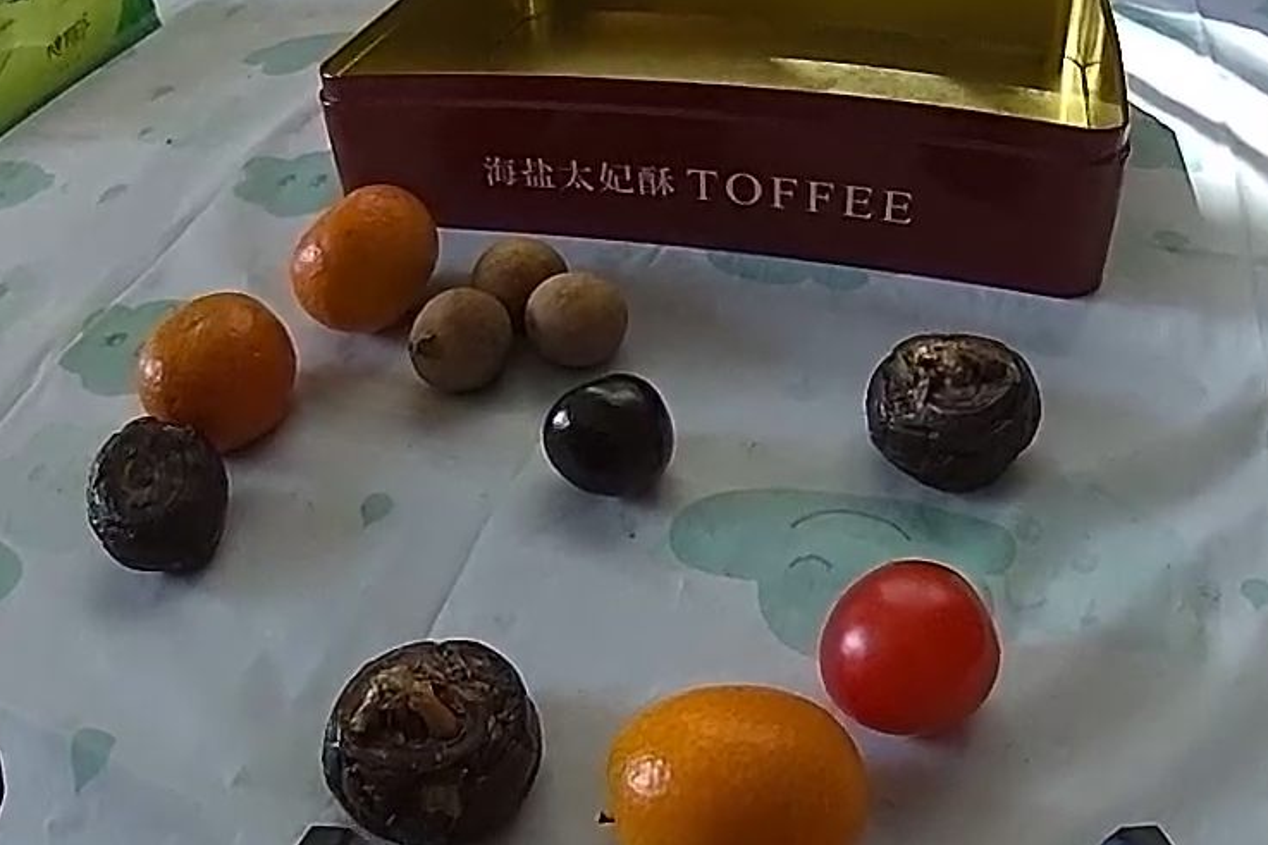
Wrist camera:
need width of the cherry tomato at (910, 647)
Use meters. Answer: 0.031
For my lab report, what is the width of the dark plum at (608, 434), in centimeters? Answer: 2.8
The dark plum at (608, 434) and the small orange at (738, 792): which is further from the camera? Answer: dark plum
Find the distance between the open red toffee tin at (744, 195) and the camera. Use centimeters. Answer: 27.4
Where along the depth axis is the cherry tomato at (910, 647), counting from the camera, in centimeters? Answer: 17.3
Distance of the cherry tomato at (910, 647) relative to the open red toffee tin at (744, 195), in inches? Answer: 6.0
